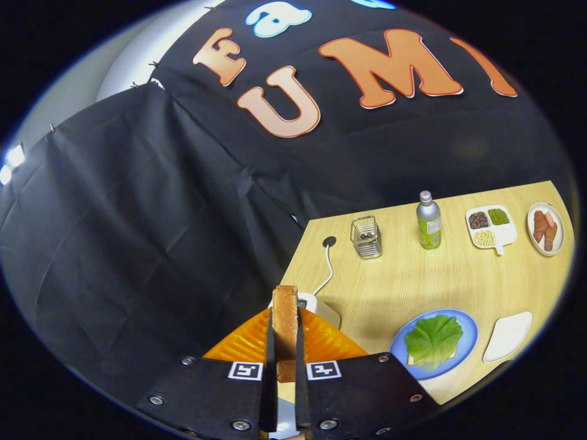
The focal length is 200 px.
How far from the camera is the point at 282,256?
1.12 metres

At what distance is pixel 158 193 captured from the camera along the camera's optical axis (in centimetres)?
74.3

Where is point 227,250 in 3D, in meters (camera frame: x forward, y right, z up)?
(0.908, -0.315, -0.164)

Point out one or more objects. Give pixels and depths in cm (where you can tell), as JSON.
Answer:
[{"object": "blue plate", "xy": [467, 345]}, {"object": "wooden table", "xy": [409, 281], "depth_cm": 43.5}, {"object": "empty white tray", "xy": [508, 336]}, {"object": "wire basket", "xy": [366, 237]}, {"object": "orange ridged tray", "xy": [247, 345], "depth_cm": 8.4}, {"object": "green-labelled bottle", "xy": [428, 221], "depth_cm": 39.7}]

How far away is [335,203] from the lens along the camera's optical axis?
97.3 centimetres

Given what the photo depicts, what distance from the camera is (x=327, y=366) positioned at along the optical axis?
0.06 metres

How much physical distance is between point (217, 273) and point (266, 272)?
0.30 metres

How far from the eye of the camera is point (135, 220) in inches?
25.83

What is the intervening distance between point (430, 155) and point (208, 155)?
0.97 meters

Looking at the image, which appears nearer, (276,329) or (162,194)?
(276,329)

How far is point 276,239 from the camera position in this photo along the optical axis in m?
1.10

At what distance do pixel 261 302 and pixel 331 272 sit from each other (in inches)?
22.10

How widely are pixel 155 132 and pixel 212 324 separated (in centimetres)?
112.3

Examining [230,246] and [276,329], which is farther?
[230,246]

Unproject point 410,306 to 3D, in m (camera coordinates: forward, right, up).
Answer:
(0.379, 0.284, -0.232)

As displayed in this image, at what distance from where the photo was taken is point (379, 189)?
76.6 cm

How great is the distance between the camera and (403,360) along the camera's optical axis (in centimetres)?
26.4

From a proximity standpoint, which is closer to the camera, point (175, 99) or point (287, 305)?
point (287, 305)
